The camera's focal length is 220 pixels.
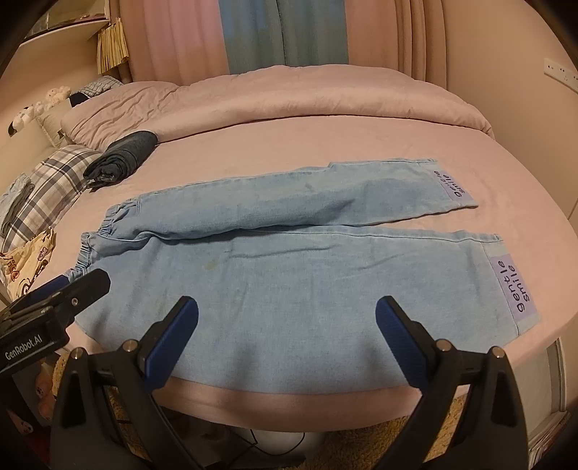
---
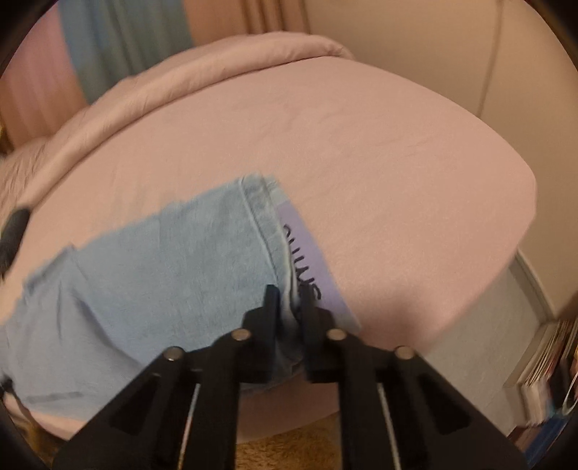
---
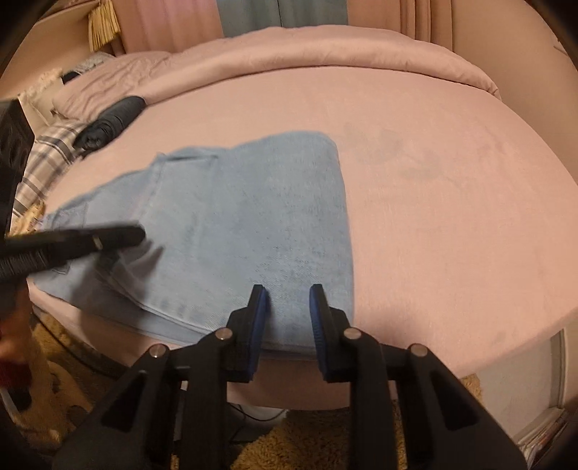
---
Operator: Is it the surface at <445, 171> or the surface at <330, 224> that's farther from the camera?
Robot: surface at <445, 171>
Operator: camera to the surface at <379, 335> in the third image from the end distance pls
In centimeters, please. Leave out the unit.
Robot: 17.1
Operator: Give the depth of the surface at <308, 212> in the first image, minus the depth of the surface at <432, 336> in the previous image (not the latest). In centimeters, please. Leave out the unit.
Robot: 14.8
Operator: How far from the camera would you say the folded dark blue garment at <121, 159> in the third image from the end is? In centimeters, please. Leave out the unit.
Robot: 47.2
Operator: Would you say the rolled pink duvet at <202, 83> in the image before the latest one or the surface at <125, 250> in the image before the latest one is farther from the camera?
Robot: rolled pink duvet at <202, 83> in the image before the latest one
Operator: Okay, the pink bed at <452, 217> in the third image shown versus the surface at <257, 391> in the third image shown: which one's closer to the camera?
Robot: surface at <257, 391> in the third image shown
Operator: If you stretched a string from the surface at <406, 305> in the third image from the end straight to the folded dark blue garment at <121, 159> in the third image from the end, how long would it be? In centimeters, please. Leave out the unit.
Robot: 72.0
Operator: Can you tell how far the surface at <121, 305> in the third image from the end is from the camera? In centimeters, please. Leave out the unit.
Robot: 20.8
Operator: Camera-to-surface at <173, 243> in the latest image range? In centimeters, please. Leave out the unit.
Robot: 16.7
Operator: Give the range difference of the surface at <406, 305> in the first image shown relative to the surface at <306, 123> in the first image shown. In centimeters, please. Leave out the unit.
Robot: -36.8
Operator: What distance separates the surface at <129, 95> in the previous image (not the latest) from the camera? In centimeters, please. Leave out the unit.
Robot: 42.2
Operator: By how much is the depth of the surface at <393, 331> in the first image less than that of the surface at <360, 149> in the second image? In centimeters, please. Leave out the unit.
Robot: 12.0
